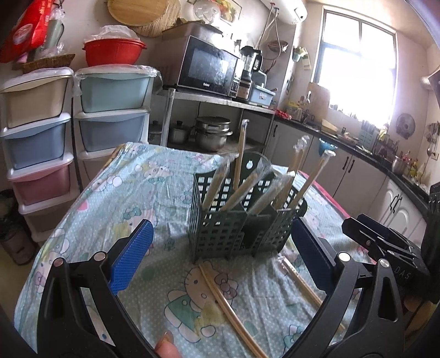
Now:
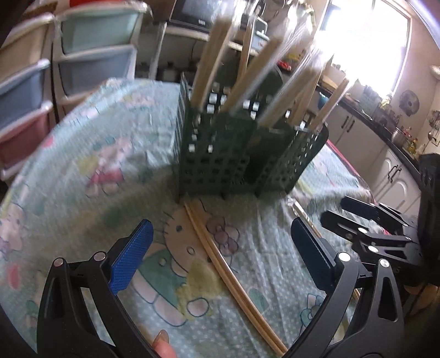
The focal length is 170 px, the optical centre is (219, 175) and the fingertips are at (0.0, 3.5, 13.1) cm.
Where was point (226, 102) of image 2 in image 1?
[225, 205]
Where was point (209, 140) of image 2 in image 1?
[215, 224]
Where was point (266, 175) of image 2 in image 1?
[258, 242]
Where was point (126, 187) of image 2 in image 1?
[155, 252]
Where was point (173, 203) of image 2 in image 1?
[191, 264]
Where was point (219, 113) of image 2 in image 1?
[220, 211]
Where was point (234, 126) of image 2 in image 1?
[231, 217]
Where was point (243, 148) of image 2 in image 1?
[239, 229]
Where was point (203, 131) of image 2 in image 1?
[210, 222]
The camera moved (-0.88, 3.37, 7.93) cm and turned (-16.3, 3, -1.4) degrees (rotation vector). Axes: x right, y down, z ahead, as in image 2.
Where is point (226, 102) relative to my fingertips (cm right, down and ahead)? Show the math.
Same point in image 1: (225, 205)
Lens distortion: too large to triangulate
Depth: about 12.1 cm
Right of the camera: about 0.5 cm
Down from the camera: about -5.6 cm
From the fingertips = (right, down, depth) - fingertips = (0.5, -5.6, 12.1) - (0.0, 3.5, 13.1) = (0.5, -9.1, -1.0) cm
If I closed now, would that point be between the fingertips? no
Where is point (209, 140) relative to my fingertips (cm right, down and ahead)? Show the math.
Same point in image 1: (215, 224)
Lens distortion: too large to triangulate
Depth: about 14.2 cm
Right of the camera = (x - centre x) * depth / focal length = (209 - 219) * 14.2 / 170 = -0.8 cm
Down from the camera = (y - centre y) * depth / focal length = (140 - 175) * 14.2 / 170 = -2.9 cm
From the fingertips = (right, down, depth) - fingertips = (-0.8, -2.9, 14.2) - (0.0, 3.5, 13.1) = (-0.8, -6.4, 1.1) cm
If I closed now, would that point be between the fingertips? no
